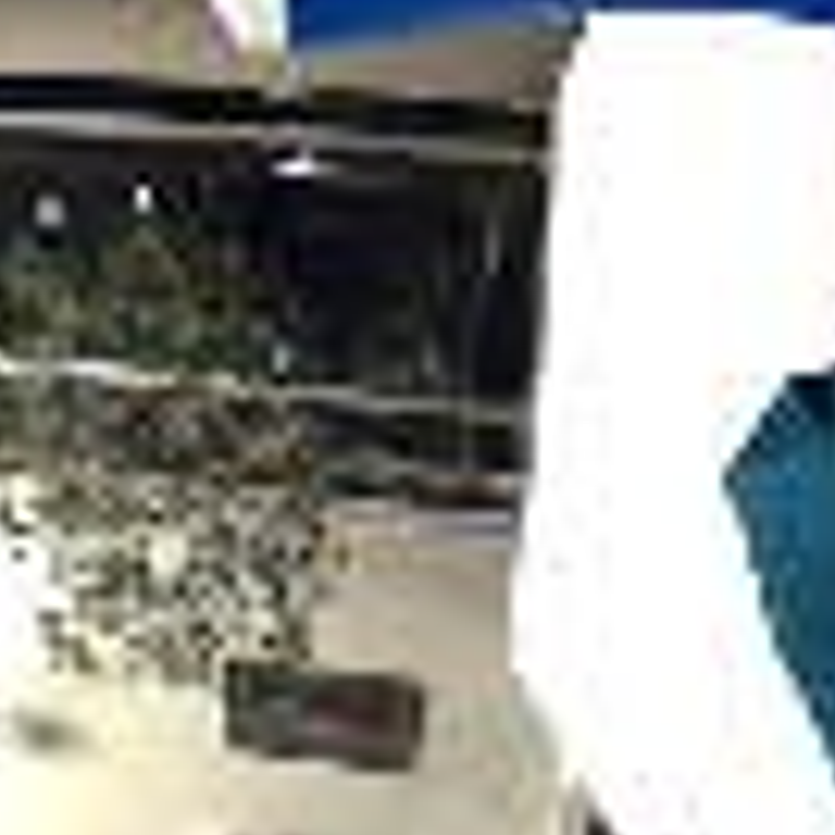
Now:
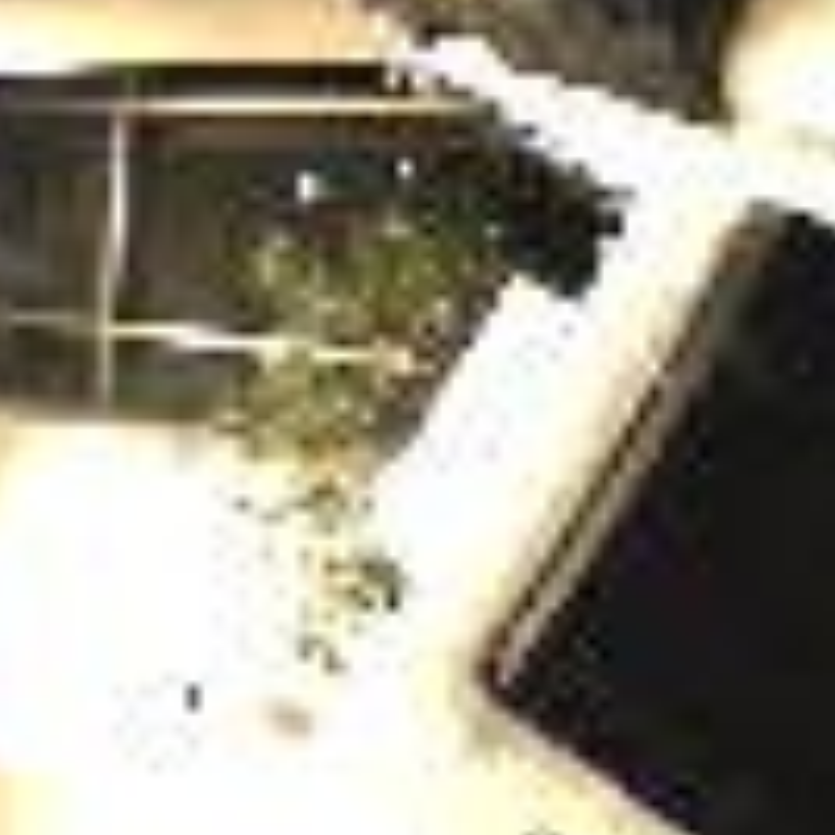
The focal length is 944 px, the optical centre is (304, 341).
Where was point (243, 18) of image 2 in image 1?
out of view
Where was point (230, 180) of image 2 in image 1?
out of view
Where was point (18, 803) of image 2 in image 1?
out of view
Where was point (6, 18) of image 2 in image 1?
out of view
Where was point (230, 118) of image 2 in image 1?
out of view
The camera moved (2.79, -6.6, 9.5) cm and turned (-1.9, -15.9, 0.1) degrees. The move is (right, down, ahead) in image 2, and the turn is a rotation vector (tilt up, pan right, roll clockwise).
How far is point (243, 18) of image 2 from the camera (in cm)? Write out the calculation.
In image 1: out of view, so can't triangulate
Depth ~ 294.6 cm
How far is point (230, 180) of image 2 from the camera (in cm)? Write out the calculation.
In image 1: out of view, so can't triangulate
Depth ~ 402.7 cm
